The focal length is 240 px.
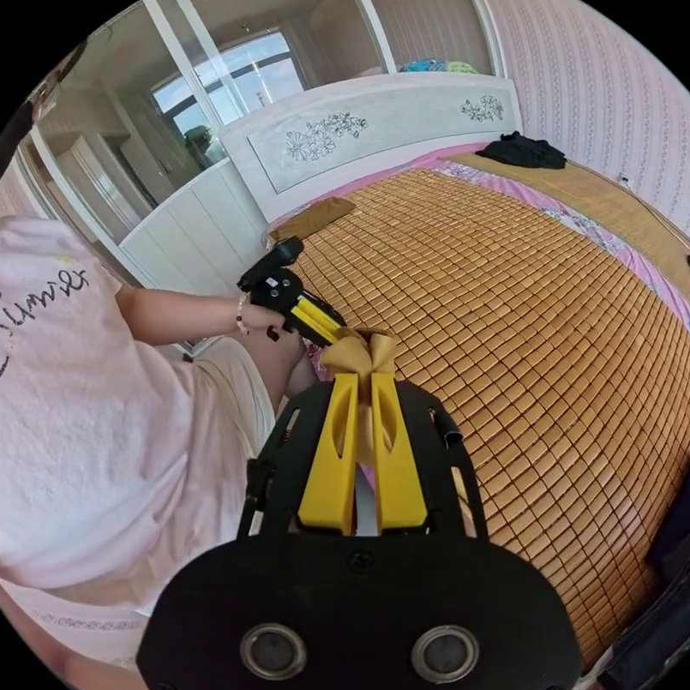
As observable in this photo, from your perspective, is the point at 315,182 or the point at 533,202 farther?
the point at 315,182

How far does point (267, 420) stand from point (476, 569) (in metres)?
0.450

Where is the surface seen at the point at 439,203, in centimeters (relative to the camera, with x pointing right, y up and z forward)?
(31.7, 50.2, 72.6)

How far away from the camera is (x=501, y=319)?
41.1cm

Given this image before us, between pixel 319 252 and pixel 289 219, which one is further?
pixel 289 219

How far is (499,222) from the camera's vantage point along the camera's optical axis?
58.3 centimetres

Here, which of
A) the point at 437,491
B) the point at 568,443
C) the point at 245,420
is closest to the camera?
the point at 437,491

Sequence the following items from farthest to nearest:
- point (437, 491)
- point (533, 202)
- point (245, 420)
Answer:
point (533, 202) → point (245, 420) → point (437, 491)

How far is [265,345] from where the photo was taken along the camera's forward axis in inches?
20.33

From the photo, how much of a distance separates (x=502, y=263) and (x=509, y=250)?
6.6 centimetres

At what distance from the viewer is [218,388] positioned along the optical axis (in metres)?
0.366

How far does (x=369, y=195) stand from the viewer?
0.916 meters

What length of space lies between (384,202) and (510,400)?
826mm

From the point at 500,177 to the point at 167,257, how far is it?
172.9 cm

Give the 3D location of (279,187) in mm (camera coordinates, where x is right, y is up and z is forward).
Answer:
(-328, 769, 1021)

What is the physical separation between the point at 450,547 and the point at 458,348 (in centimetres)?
40.7

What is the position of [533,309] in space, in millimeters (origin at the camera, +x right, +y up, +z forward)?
(386, 85, 400)

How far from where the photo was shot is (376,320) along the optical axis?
500 millimetres

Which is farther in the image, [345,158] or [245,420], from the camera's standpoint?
[345,158]

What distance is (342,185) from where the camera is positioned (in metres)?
1.095

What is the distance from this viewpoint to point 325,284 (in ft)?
2.055

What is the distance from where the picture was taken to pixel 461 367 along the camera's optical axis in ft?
1.244

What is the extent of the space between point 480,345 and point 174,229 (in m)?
1.493
